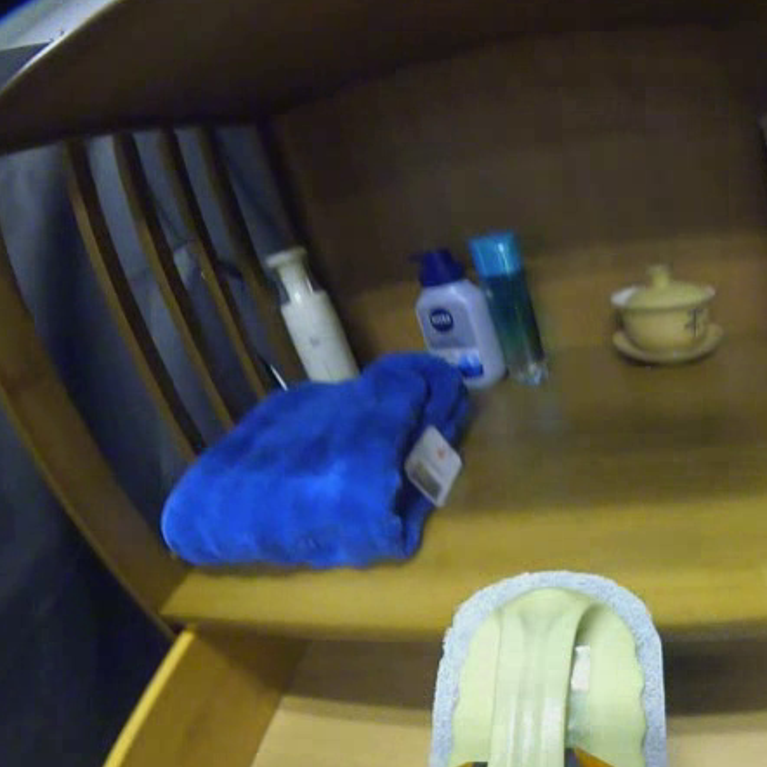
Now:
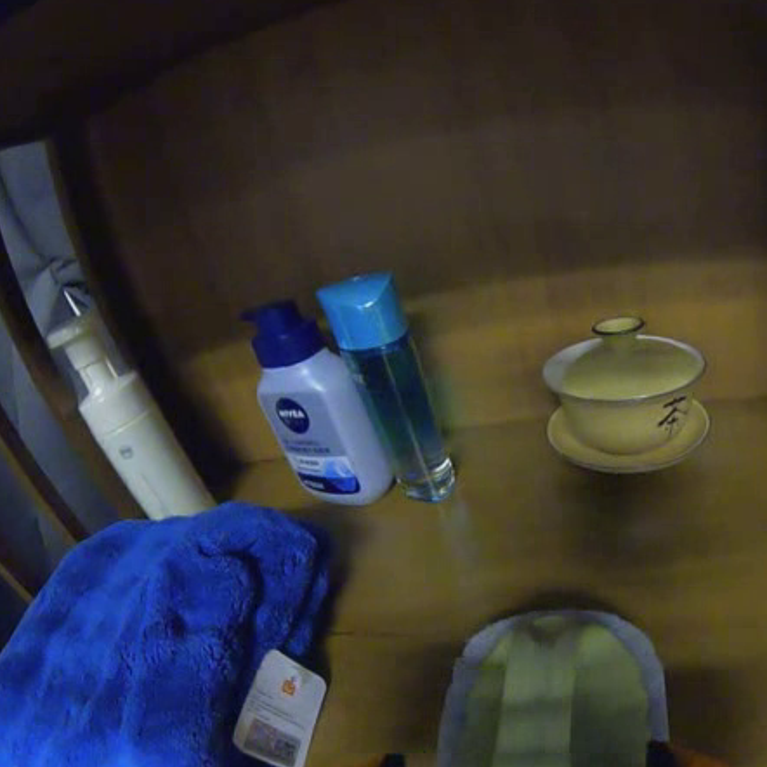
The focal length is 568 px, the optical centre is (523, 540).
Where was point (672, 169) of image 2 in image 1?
[691, 173]
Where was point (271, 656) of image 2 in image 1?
[432, 431]
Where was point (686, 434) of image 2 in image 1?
[708, 340]
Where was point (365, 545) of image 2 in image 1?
[484, 411]
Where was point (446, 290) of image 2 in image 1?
[544, 255]
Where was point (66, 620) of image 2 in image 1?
[276, 421]
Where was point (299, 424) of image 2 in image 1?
[445, 326]
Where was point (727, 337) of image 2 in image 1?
[740, 286]
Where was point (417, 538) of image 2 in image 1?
[520, 408]
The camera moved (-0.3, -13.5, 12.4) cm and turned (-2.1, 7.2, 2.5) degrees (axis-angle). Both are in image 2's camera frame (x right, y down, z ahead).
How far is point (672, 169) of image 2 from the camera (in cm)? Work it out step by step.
Same point in image 1: (691, 173)
Lens distortion: too large to triangulate
Depth ≈ 23.8 cm
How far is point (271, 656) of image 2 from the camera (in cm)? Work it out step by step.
Same point in image 1: (432, 431)
Lens distortion: too large to triangulate
Depth ≈ 20.0 cm
